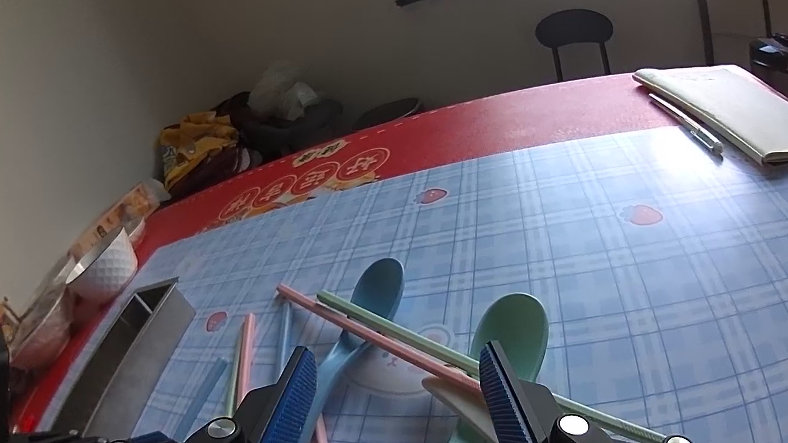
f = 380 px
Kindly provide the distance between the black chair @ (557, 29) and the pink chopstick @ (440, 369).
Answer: 112.7 centimeters
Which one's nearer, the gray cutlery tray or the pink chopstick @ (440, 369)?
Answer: the pink chopstick
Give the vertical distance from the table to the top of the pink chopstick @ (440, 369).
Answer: 2.6 centimeters
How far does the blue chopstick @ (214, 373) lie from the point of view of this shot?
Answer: 25.2 centimeters
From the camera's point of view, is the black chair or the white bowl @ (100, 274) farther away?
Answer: the black chair
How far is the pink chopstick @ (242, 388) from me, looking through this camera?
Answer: 22.6 centimeters
